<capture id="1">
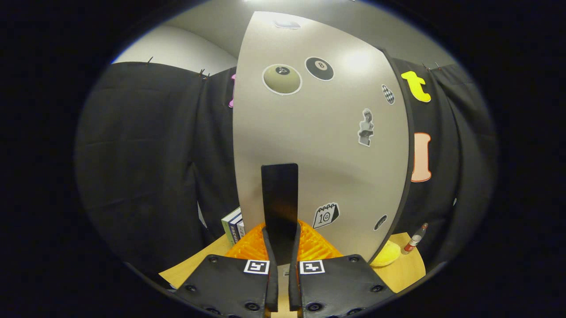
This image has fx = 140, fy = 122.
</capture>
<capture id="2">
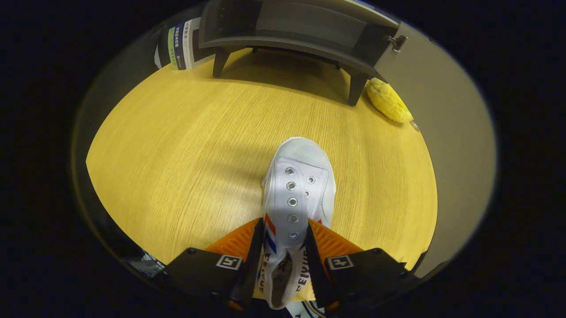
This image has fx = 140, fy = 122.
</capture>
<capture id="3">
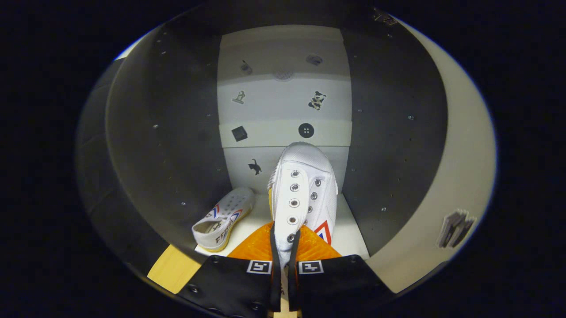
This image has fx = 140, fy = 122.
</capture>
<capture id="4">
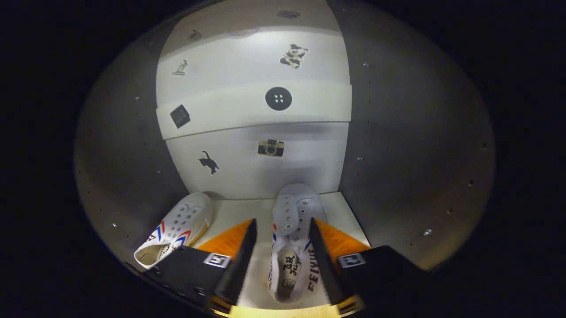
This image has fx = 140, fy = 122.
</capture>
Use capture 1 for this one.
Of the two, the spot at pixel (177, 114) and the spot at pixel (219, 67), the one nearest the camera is the spot at pixel (177, 114).
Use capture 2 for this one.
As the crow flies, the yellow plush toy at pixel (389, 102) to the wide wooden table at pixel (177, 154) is 48 cm.
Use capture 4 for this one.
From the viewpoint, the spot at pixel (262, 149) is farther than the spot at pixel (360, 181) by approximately 3 cm.
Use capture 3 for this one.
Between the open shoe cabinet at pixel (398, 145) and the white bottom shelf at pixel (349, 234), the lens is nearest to the open shoe cabinet.
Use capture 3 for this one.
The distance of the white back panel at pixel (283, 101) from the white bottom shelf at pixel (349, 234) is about 37 cm.
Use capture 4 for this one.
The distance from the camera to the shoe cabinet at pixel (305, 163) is 25 cm.
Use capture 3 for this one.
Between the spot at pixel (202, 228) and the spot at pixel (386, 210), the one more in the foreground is the spot at pixel (386, 210).
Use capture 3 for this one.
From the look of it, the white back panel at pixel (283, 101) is 32 cm from the camera.
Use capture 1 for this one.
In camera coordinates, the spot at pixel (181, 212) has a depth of 78 cm.
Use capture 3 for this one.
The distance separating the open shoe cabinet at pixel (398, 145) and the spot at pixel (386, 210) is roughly 11 cm.
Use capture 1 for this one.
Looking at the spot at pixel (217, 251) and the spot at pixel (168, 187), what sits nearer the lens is the spot at pixel (217, 251).
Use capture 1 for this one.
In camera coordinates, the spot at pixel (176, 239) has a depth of 70 cm.
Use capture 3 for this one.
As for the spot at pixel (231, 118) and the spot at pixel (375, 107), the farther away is the spot at pixel (231, 118).
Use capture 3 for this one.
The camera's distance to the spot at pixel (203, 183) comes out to 29 cm.
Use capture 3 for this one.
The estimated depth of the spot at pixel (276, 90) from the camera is 31 cm.
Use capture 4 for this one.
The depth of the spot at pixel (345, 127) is 22 cm.
